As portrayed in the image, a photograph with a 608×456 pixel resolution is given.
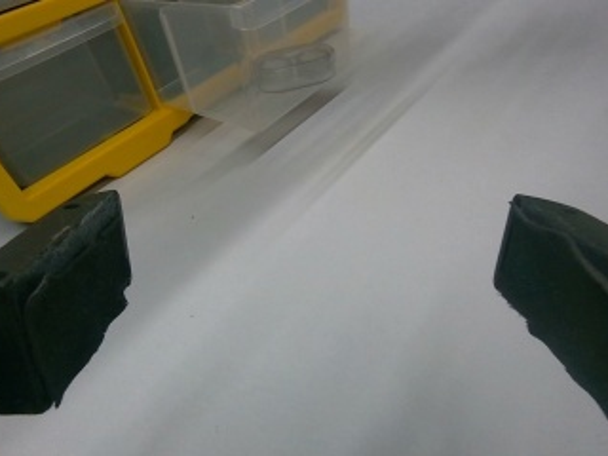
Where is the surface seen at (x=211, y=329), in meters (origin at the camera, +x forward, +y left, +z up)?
(0.187, 0.042, -0.047)

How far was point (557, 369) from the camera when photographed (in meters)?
0.15

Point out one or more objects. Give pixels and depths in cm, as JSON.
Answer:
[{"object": "organizer", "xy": [23, 122], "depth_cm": 25.2}]

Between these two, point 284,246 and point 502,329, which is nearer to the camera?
point 502,329

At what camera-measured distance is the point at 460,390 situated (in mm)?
151

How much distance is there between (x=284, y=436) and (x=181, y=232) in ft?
0.45

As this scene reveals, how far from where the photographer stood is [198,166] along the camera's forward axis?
29.7 centimetres

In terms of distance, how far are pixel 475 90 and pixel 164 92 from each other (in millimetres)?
234

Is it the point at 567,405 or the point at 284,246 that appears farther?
the point at 284,246

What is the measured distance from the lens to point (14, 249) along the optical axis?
0.226ft

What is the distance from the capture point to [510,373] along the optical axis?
0.15 meters

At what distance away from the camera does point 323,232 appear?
224mm

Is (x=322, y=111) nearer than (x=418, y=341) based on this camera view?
No

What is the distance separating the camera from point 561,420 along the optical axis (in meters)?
0.14

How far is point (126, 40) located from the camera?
27.9 cm

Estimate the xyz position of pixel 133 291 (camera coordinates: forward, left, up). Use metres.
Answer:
(0.213, 0.090, -0.034)

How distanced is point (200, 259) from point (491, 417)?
153mm

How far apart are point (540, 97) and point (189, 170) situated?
25.3 centimetres
